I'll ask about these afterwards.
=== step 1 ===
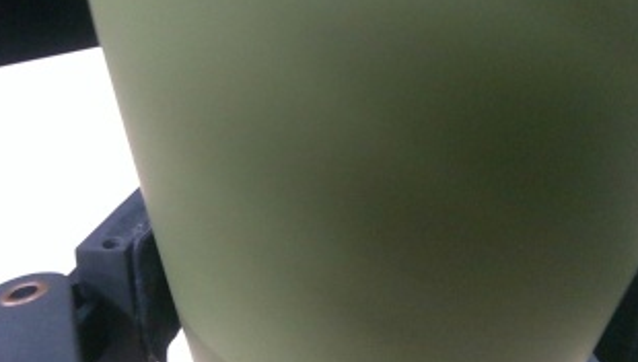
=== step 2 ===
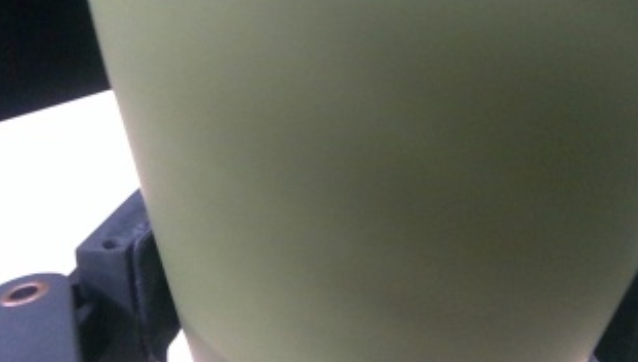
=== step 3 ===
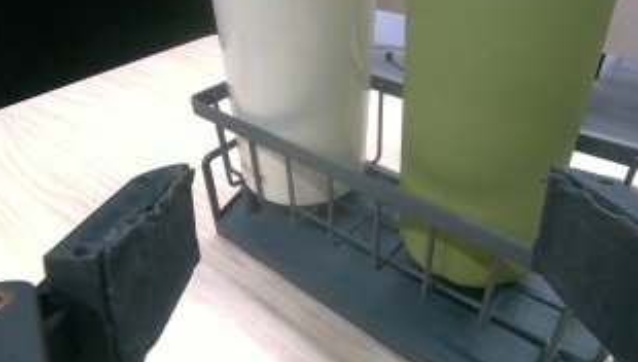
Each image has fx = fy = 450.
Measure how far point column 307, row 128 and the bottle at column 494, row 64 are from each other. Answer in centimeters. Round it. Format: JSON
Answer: {"value_cm": 11}
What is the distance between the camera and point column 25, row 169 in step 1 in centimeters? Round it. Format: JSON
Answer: {"value_cm": 30}
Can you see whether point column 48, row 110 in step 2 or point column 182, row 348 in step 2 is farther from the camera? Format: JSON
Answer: {"value": "point column 48, row 110 in step 2"}
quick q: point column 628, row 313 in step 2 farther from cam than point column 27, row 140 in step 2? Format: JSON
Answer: {"value": false}
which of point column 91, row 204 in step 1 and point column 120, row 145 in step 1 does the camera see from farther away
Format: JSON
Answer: {"value": "point column 120, row 145 in step 1"}
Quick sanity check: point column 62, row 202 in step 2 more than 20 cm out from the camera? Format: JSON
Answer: {"value": true}
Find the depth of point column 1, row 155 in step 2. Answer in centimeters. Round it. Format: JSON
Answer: {"value_cm": 43}
